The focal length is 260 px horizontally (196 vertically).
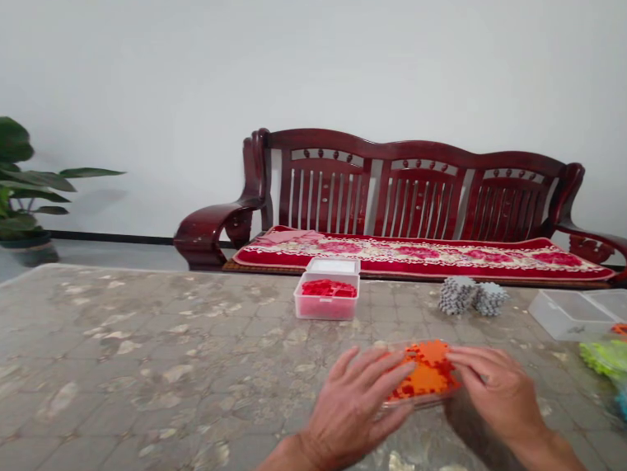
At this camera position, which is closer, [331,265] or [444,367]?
[444,367]

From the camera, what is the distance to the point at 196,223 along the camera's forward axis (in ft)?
3.253

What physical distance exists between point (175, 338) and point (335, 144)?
119.8 cm

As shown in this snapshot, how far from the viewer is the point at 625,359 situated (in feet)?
0.983

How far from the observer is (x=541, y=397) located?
12.13 inches

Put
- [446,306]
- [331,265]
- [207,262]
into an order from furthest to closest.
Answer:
[207,262] > [331,265] > [446,306]

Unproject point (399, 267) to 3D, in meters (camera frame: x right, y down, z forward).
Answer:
(0.315, 0.157, 0.907)

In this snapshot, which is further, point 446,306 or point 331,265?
point 331,265

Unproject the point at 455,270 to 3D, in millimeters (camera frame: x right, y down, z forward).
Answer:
(550, 182, 907)

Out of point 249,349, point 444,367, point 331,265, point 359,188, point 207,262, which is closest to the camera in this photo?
point 444,367

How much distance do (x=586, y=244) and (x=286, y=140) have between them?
5.404 feet

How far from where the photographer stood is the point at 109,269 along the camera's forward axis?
0.778 metres

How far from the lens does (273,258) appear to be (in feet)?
3.464

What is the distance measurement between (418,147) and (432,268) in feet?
2.625

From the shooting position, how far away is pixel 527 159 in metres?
1.155

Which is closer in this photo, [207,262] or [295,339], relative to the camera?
[295,339]

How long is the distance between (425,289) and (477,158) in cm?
107.3

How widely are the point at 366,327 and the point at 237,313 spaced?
25.6 centimetres

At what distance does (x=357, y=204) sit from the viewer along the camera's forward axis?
1371 mm

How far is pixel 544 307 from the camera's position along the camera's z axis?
44.4 cm

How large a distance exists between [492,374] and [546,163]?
151.2cm

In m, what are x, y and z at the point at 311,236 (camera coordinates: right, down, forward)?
(0.001, 0.007, 1.350)

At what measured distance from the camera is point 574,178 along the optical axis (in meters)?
1.101
